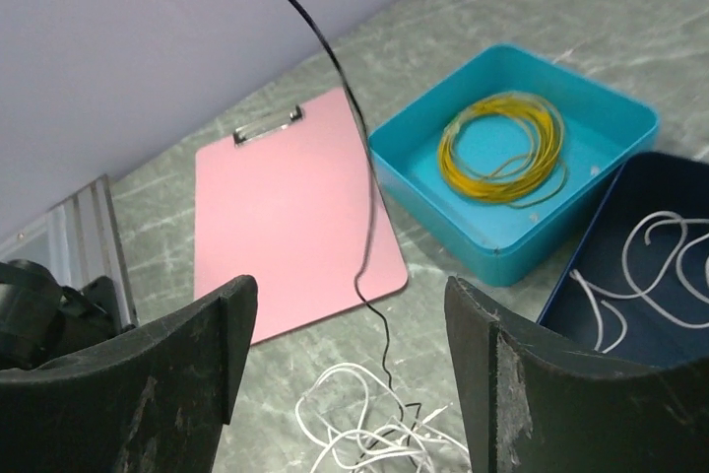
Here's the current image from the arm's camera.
**Question:** Looking at the gripper, is the yellow coil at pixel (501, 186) off to its left or its right?
Options: right | left
**Answer:** right

**Question:** How deep is the navy tray at pixel (690, 187) relative to the fingertips, in the gripper's pointing direction?
Options: 150 millimeters | 105 millimeters | 305 millimeters | 214 millimeters
**Answer:** 150 millimeters

**Question:** For alignment with the navy tray at pixel (690, 187), what lateral step should the arm take?
Options: left by 248 millimeters | right by 248 millimeters
**Answer:** right by 248 millimeters

